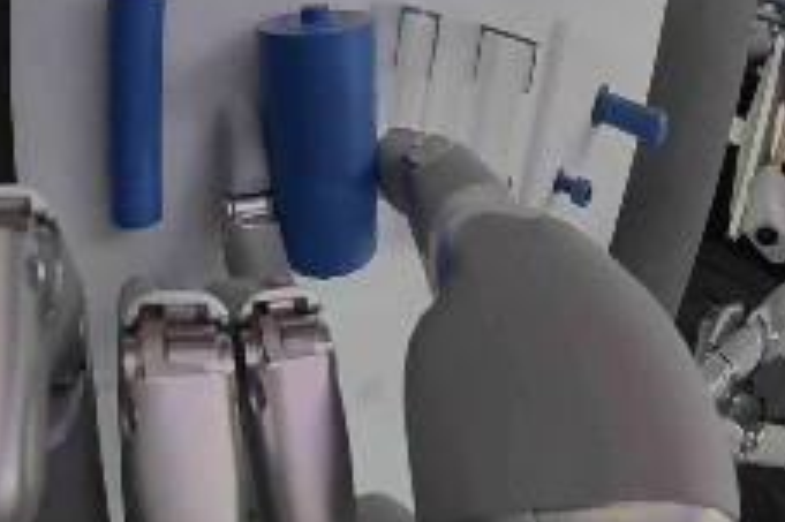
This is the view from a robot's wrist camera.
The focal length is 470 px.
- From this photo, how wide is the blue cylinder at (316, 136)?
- Looks like 3.1 centimeters.
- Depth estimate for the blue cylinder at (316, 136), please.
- About 12.0 centimeters.
